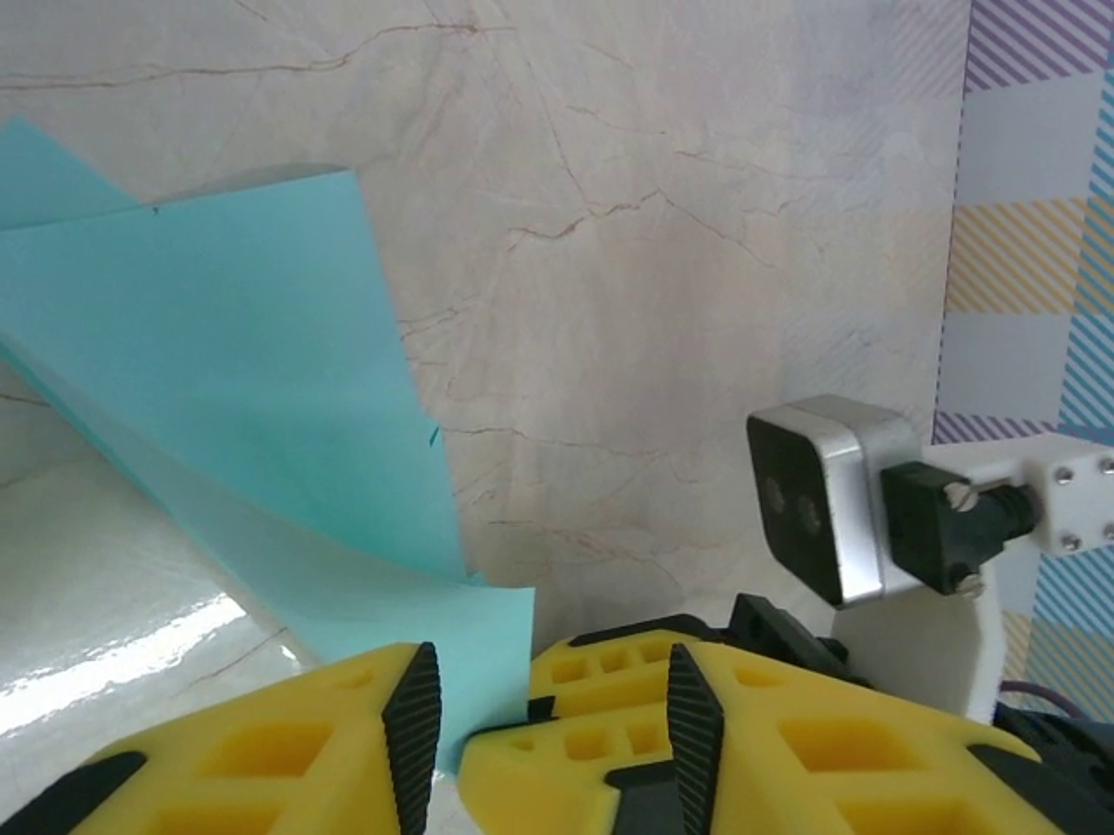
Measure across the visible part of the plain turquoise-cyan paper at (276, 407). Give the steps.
True span ≈ 5.9 cm
Endpoints: (173, 515), (387, 294)
Span in pixels = √((387 - 173)² + (515 - 294)²) = 308 px
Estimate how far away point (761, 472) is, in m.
0.179
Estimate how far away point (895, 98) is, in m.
0.376
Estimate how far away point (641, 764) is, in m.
0.135
